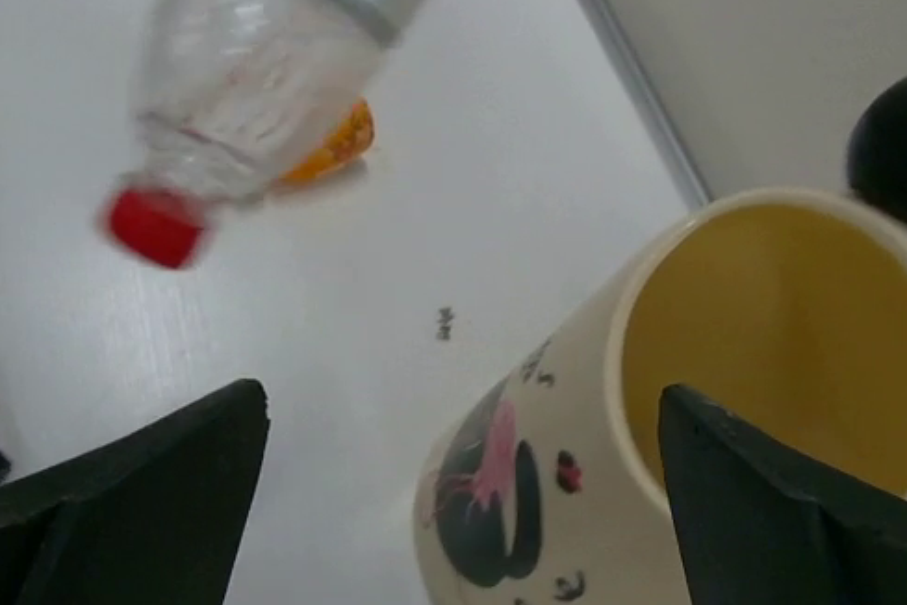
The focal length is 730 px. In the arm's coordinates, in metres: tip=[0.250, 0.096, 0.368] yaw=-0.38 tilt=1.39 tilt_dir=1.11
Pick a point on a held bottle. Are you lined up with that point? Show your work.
Held bottle: at (279, 34)
Going straight down, the gripper lands at: (246, 603)
Error right in the picture ≈ -0.049 m, after correcting for the viewing angle (in raw pixels, the point is right of the landing spot)
Error up in the picture ≈ 0.103 m
Picture right, in the arm's axes = (cos(yaw), sin(yaw)) = (cos(-0.38), sin(-0.38)) = (0.929, -0.371)
Picture up, in the arm's axes = (-sin(yaw), cos(yaw)) = (0.371, 0.929)
Move = error right × picture right + error up × picture up = -0.049 × (0.929, -0.371) + 0.103 × (0.371, 0.929) = (-0.007, 0.114) m
Target = tip + move = (0.250, 0.096) + (-0.007, 0.114) = (0.243, 0.210) m
Distance to move = √((-0.007)² + 0.114²) = 0.114 m
Lined up (within 0.02 m)? 0.114 ≥ 0.02, so no
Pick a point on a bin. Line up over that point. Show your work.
Bin: at (620, 498)
Going straight down, the gripper lands at: (246, 603)
Error right in the picture ≈ 0.112 m
Error up in the picture ≈ 0.019 m
Picture right, in the arm's axes = (cos(yaw), sin(yaw)) = (cos(-0.38), sin(-0.38)) = (0.929, -0.371)
Picture up, in the arm's axes = (-sin(yaw), cos(yaw)) = (0.371, 0.929)
Move = error right × picture right + error up × picture up = 0.112 × (0.929, -0.371) + 0.019 × (0.371, 0.929) = (0.111, -0.024) m
Target = tip + move = (0.250, 0.096) + (0.111, -0.024) = (0.361, 0.072) m
Distance to move = √(0.111² + (-0.024)²) = 0.114 m
Lined up before moving (within 0.02 m)? 0.114 ≥ 0.02, so no
